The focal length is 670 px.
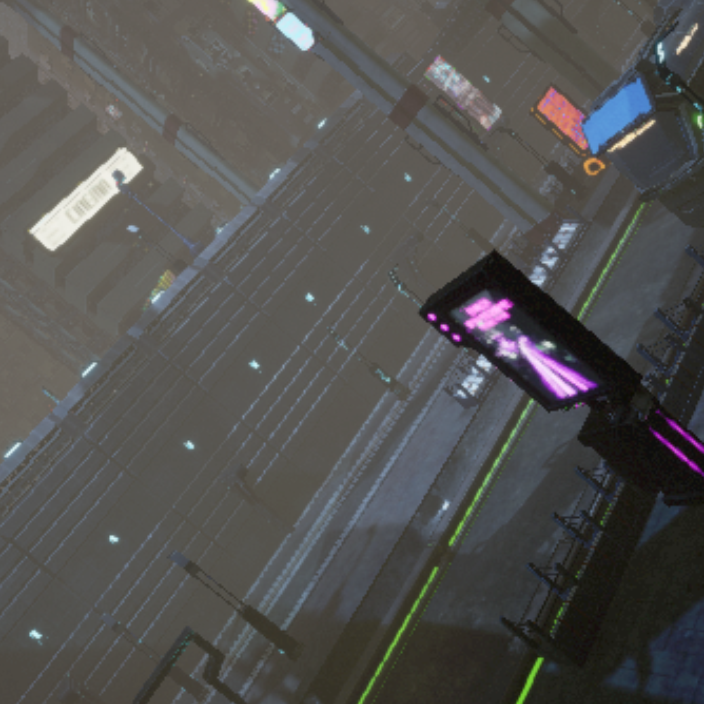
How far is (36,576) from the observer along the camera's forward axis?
31.5 meters

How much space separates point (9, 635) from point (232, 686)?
1192 cm

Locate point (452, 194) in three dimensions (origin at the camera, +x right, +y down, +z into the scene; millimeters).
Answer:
(6837, -11055, 48020)

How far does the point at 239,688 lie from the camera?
85.8ft

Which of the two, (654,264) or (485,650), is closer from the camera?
(485,650)

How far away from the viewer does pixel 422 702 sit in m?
17.7

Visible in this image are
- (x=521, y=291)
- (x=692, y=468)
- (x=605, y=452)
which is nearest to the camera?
(x=521, y=291)

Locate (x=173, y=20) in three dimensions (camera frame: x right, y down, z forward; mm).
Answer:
(-15380, -28476, 56335)

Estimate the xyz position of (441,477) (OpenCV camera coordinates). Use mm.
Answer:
(3142, 4517, 24840)

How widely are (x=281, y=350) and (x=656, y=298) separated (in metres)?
22.0

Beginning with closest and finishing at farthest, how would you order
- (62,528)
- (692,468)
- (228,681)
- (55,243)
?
(692,468)
(228,681)
(62,528)
(55,243)

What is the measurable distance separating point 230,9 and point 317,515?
46.6 meters

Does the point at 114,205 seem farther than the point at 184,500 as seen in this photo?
Yes

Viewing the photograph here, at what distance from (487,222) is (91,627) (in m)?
35.7

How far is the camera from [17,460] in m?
33.1

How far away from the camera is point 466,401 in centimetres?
2679

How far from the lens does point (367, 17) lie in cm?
6250

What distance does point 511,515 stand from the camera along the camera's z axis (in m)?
20.9

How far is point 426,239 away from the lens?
151ft

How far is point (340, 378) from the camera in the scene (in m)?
40.9

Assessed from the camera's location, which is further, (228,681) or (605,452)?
(228,681)

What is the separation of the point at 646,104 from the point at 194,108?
50.8 meters

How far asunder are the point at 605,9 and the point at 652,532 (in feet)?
194
